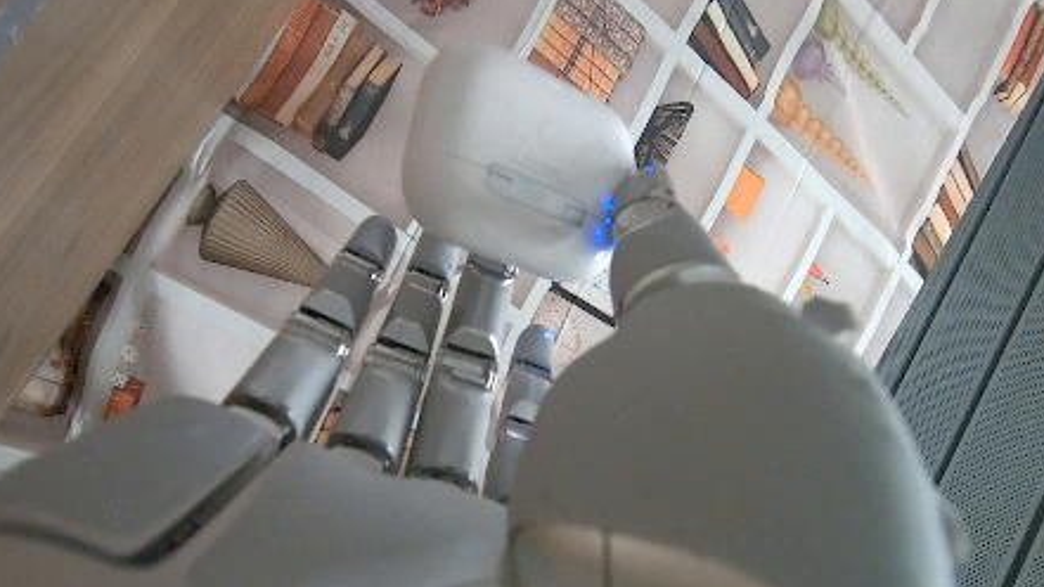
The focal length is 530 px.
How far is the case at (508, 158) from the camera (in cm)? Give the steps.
Real span ≈ 5.0 cm
Opposite edges: (411, 128), (614, 192)
Span in the image = sqrt((614 - 411)^2 + (192 - 128)^2) = 213 px
Distance = focal length * real span / span in the image = 530 * 5.0 / 213 = 12.4 cm
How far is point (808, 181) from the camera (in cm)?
68.9
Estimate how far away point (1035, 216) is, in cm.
132.8
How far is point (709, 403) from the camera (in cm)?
6.0
